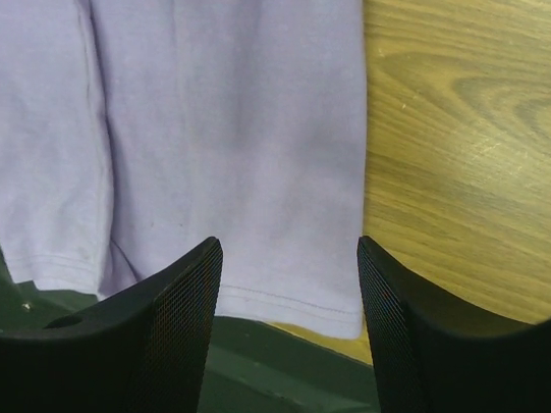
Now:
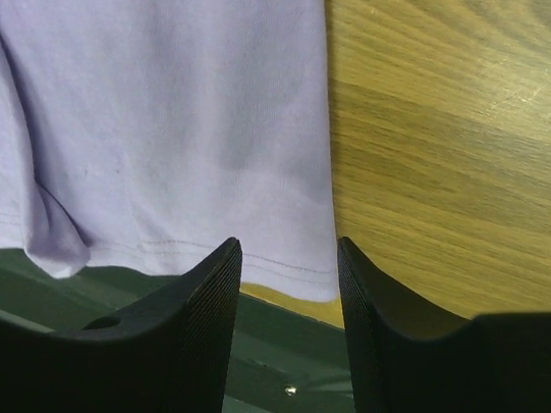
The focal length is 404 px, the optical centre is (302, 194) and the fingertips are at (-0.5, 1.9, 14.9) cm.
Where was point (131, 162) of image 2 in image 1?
[195, 218]
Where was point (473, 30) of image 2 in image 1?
[474, 123]
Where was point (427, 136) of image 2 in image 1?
[439, 196]
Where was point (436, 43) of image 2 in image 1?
[448, 130]
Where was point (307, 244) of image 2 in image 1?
[338, 288]
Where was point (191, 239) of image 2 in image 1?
[237, 283]
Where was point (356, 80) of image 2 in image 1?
[387, 152]
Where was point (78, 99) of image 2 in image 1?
[160, 166]
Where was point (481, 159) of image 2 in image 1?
[479, 216]
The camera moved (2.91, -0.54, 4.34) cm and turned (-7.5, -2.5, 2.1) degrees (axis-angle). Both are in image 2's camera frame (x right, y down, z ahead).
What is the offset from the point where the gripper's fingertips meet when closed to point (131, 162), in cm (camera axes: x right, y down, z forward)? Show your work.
Match in image 1: (195, 218)
Lens distortion: small
Corrected for the turn = (195, 218) rotated by (7.5, 2.5, -2.1) degrees = (214, 169)
Shift in x = 214 - 131 = 83 px
Pixels from centre = 214 - 302 = -88 px
Depth = (focal length * move right - pixels from centre * move ahead) / shift = (404 * 2.91 - (-88) * 4.34) / 83 = (1175.64 - (-381.92)) / 83 = 1557.56 / 83 = 18.8 cm
Right of the camera = (x - centre x) * depth / focal length = (131 - 302) * 18.8 / 404 = -8.0 cm
Down from the camera = (y - centre y) * depth / focal length = (162 - 194) * 18.8 / 404 = -1.5 cm
From the fingertips = (right, down, depth) - fingertips = (-8.0, -1.5, 18.8) - (-0.5, 1.9, 14.9) = (-7.5, -3.4, 3.9) cm
Is that point where the fingertips would close? no
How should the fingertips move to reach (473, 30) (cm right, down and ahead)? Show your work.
Match in image 1: (474, 123)
Lens distortion: small
Corrected for the turn = (474, 123) rotated by (7.5, 2.5, -2.1) degrees = (498, 58)
Shift in y = 58 - 30 = 28 px
Pixels from centre = 58 - 194 = -136 px
Depth = (focal length * move down - pixels from centre * move ahead) / shift = (404 * (-0.54) - (-136) * 4.34) / 28 = (-218.16 - (-590.24)) / 28 = 372.08 / 28 = 13.3 cm
Right of the camera = (x - centre x) * depth / focal length = (473 - 302) * 13.3 / 404 = 5.6 cm
Down from the camera = (y - centre y) * depth / focal length = (30 - 194) * 13.3 / 404 = -5.4 cm
From the fingertips = (right, down, depth) - fingertips = (5.6, -5.4, 13.3) - (-0.5, 1.9, 14.9) = (6.1, -7.3, -1.6) cm
Is that point where the fingertips would close? no
